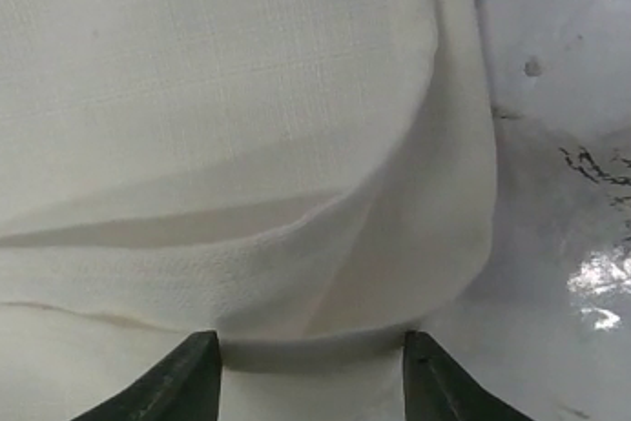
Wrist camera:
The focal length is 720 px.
The gripper's remaining advance to be level with the cloth at pixel [112, 86] is 2 in.
To reach the cloth at pixel [112, 86], the hand has to go left.
